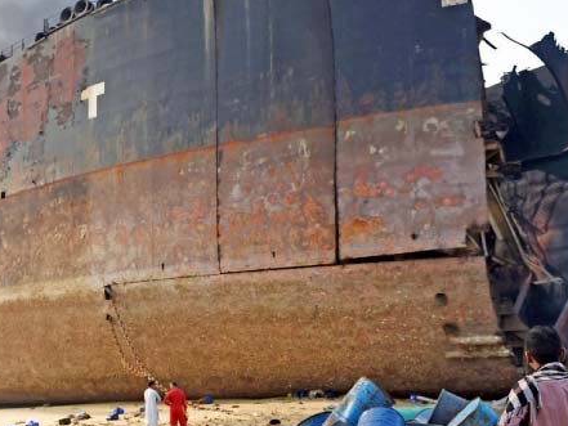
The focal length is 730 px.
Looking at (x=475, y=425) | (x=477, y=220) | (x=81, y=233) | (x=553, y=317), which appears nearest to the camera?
(x=475, y=425)

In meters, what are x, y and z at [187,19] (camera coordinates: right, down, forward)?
(-1.92, -3.84, 15.09)

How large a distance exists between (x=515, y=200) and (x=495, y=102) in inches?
88.8

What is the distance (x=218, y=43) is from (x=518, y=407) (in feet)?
41.4

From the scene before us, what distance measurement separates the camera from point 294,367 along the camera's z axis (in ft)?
41.0

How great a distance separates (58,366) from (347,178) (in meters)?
8.39

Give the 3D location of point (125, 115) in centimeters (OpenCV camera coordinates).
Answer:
(-331, -203, 1567)

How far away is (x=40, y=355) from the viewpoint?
1677 centimetres

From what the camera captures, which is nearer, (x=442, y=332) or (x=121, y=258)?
(x=442, y=332)

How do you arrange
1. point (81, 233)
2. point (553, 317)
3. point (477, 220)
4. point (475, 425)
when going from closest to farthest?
1. point (475, 425)
2. point (477, 220)
3. point (553, 317)
4. point (81, 233)

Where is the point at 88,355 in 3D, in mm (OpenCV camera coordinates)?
(-4230, 3097, 15703)

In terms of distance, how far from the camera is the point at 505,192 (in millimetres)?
15508

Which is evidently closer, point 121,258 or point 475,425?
point 475,425

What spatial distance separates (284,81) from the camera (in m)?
13.3

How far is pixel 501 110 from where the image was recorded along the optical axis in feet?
52.3

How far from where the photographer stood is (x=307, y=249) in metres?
12.3

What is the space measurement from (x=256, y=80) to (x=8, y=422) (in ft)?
26.7

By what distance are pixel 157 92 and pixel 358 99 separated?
15.4 ft

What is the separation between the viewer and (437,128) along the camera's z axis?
11.7m

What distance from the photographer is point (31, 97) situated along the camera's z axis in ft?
60.6

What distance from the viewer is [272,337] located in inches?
499

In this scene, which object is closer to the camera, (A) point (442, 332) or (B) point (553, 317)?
(A) point (442, 332)

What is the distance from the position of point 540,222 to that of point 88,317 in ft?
32.3
